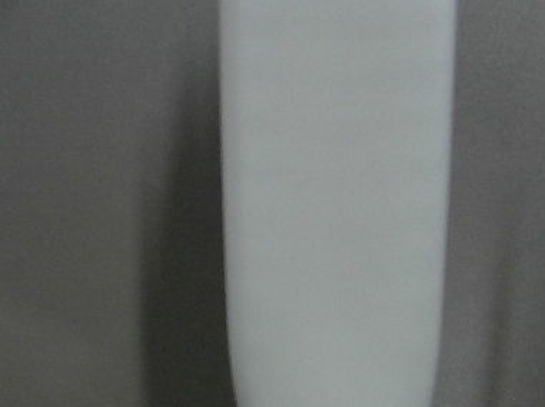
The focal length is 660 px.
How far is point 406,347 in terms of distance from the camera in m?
0.108

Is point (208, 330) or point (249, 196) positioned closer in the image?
point (249, 196)

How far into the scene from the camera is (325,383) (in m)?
0.107

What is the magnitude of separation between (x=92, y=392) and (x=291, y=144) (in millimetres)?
175

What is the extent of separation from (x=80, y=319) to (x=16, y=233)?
4.0 centimetres

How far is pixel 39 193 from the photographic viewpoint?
0.243 metres

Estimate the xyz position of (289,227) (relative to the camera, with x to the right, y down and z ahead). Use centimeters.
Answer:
(0.3, 0.4, 10.5)

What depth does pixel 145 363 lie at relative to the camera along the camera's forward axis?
0.242 m

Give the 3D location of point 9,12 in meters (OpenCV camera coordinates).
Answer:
(-0.096, -0.070, 0.242)

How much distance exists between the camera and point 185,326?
241 mm

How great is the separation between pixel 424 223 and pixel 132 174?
6.08 inches

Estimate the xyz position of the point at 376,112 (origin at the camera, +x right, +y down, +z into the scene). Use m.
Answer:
(0.016, -0.014, 0.104)

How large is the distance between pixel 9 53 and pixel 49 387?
125 mm

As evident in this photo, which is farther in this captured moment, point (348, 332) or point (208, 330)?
point (208, 330)

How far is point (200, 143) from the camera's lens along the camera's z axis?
0.785ft

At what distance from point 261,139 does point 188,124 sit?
0.139 meters

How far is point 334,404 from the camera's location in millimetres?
107

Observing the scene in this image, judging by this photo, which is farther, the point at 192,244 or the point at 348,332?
the point at 192,244

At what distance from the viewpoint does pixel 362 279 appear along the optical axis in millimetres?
106

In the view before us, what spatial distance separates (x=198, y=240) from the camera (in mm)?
240

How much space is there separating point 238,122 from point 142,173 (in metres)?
0.141
